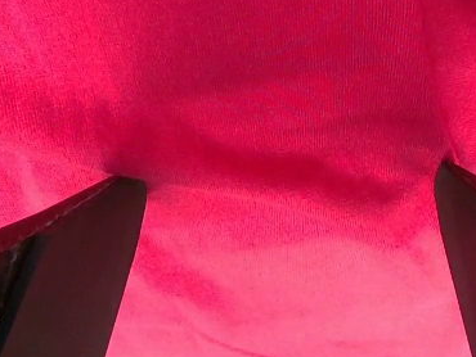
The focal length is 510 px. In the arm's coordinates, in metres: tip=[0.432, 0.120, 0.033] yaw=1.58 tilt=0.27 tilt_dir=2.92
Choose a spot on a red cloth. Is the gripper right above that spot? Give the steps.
Red cloth: pixel (260, 7)
Going straight down, the gripper lands at: (289, 168)
Offset right in the image ≈ -0.006 m
Offset up in the image ≈ 0.052 m
Image right, in the arm's axes = (cos(yaw), sin(yaw)) = (cos(1.58), sin(1.58)) = (-0.009, 1.000)
Image up, in the arm's axes = (-sin(yaw), cos(yaw)) = (-1.000, -0.009)
Move = offset right × image right + offset up × image up = -0.006 × (-0.009, 1.000) + 0.052 × (-1.000, -0.009) = (-0.052, -0.006) m
Goal = tip + move = (0.432, 0.120) + (-0.052, -0.006) = (0.380, 0.114) m
Length of the move = √((-0.052)² + (-0.006)²) = 0.052 m
Lined up (within 0.02 m)? 0.052 ≥ 0.02, so no
